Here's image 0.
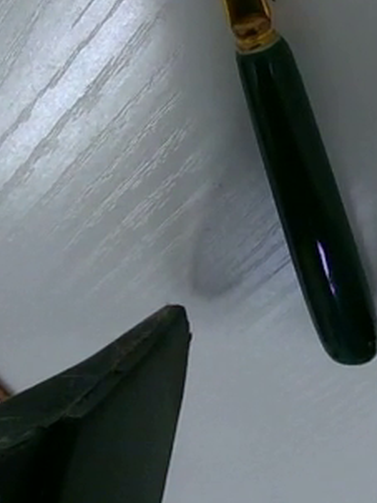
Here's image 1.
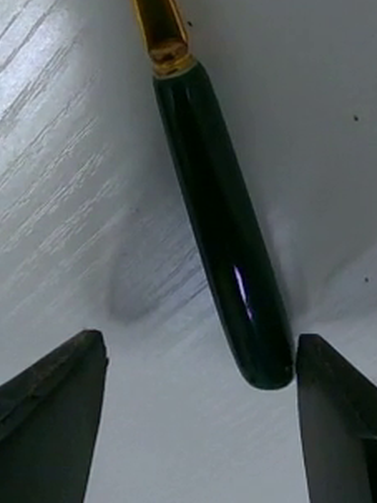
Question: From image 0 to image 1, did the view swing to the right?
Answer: yes

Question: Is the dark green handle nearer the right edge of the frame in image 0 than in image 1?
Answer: yes

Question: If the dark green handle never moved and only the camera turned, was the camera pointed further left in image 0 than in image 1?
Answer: yes

